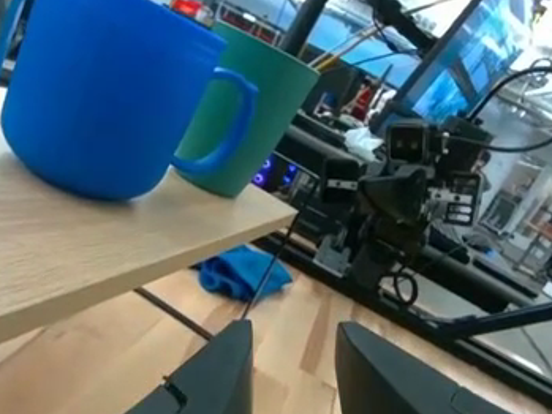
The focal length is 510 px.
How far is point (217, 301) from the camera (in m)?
0.540
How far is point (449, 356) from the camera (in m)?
0.762
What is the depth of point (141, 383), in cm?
38.4
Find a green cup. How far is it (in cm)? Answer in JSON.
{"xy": [274, 71], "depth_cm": 33.6}
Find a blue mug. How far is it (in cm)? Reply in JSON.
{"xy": [116, 71], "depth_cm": 21.5}
